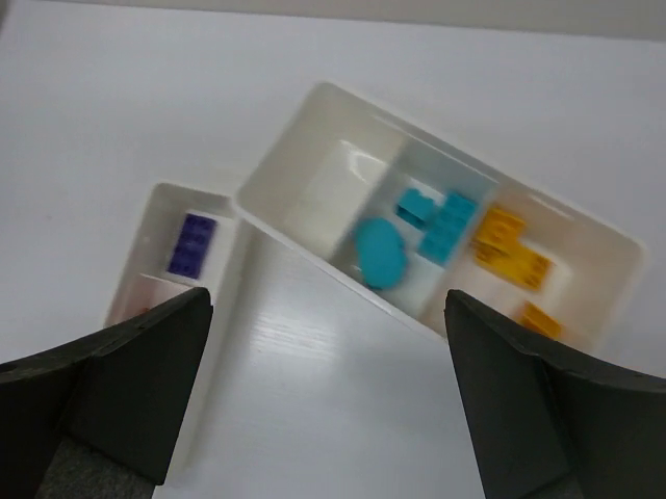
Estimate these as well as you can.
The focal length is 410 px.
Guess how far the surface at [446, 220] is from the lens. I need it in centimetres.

37.2 cm.

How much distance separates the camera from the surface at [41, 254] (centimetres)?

43.4 cm.

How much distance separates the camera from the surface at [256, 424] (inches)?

14.7 in.

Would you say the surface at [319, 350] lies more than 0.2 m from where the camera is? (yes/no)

Yes.

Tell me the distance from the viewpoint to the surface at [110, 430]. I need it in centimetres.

8.7 cm.

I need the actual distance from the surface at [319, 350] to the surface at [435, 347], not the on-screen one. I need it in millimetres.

107 mm.

